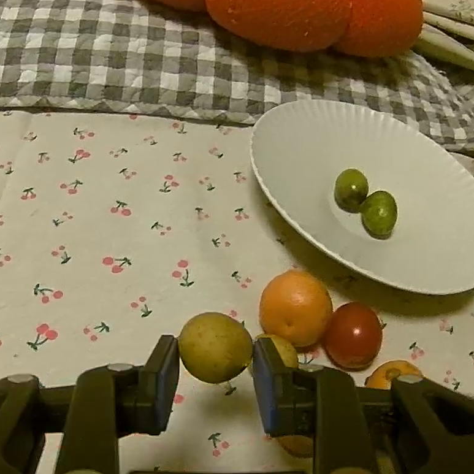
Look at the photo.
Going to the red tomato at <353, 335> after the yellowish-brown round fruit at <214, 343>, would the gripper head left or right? right
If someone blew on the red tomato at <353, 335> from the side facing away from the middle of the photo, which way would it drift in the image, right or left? left
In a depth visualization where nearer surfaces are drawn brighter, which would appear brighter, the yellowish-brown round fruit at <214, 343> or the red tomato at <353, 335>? the yellowish-brown round fruit
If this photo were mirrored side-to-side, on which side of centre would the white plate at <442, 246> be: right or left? left
